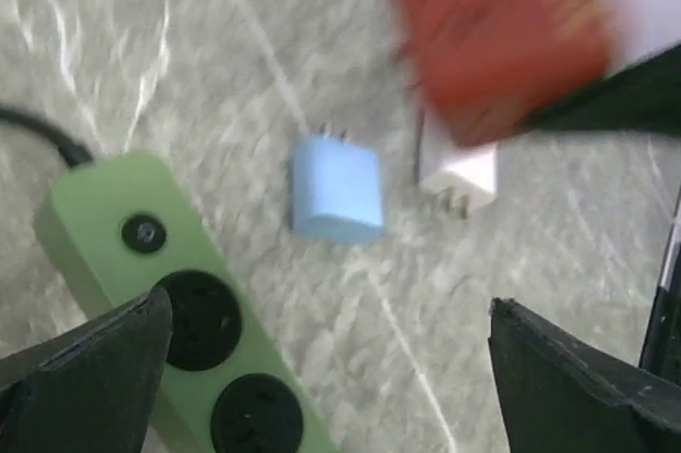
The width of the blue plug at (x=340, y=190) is 1.8in.
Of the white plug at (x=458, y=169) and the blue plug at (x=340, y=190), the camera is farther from the white plug.
